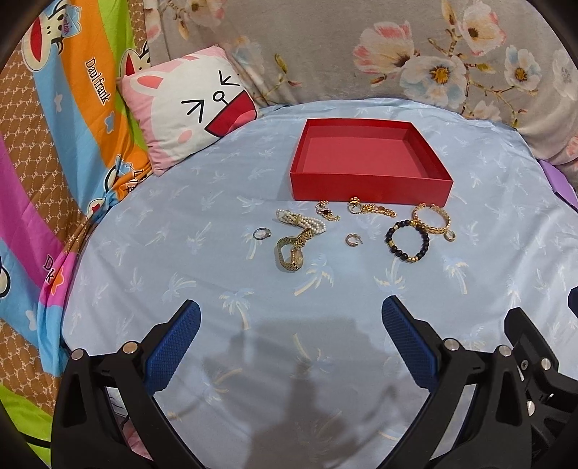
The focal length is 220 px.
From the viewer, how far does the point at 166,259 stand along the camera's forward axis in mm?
290

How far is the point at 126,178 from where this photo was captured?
1.494ft

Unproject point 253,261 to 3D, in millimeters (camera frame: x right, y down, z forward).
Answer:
(-43, 33, 270)

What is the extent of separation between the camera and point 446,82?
0.416m

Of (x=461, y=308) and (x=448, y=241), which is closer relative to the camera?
(x=461, y=308)

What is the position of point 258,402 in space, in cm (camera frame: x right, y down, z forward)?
(-2.8, 15.3, 15.8)

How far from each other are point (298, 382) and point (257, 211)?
241 millimetres

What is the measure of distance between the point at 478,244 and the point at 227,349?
34.4cm

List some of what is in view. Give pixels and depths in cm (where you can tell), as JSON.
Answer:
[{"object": "empty red box", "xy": [369, 186], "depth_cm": 29.1}, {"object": "gold watch", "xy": [293, 249], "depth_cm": 25.0}, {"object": "black bead bracelet", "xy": [407, 242]}, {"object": "silver ring", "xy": [261, 233]}, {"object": "pink cartoon pillow", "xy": [188, 108], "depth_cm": 46.2}, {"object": "floral grey cover", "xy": [397, 47]}]

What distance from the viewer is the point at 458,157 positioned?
368mm

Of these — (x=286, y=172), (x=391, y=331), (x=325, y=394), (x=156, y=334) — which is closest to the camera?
(x=156, y=334)

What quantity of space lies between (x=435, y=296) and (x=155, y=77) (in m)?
0.748

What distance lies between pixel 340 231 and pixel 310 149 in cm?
24.1

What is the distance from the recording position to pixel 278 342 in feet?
0.651

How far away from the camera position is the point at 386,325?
102mm

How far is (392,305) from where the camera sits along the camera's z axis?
9.7cm

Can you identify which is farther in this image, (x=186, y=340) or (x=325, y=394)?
(x=325, y=394)

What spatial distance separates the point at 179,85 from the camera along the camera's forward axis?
0.436 metres
